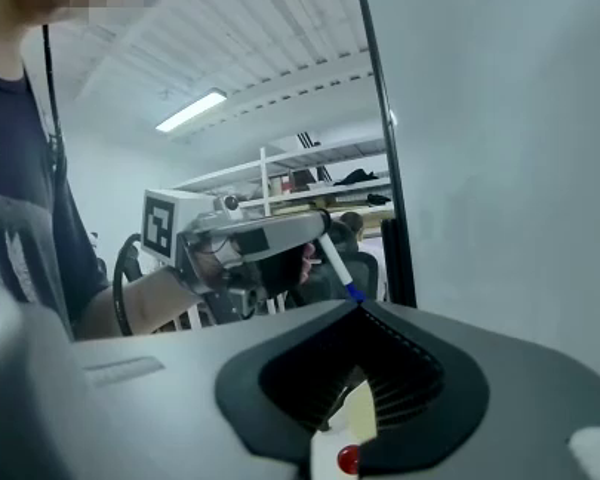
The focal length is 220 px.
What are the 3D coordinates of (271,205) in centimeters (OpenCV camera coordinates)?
(-29.9, -35.6, 237.2)

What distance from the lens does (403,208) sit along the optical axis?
0.780 ft

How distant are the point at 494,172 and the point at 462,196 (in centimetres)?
3.7

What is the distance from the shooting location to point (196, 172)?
3.686 metres

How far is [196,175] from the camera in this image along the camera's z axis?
12.088ft

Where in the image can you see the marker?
[332, 261]

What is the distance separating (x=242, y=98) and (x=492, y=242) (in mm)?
3117

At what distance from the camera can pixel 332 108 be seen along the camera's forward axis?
2.478 m

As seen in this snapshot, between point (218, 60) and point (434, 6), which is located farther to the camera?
point (218, 60)

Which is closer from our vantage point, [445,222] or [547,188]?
[547,188]

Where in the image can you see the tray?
(354, 417)

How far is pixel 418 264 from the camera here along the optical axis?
229 millimetres

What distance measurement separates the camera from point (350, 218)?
1424 millimetres

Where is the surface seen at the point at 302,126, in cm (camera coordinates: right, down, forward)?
(-1.1, -148.9, 276.7)

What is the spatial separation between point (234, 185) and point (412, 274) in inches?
160.64

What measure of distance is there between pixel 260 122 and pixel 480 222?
3323 mm

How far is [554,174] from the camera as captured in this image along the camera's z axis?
0.074 m

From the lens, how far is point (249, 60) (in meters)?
1.915

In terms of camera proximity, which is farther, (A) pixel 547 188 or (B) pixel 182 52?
(B) pixel 182 52
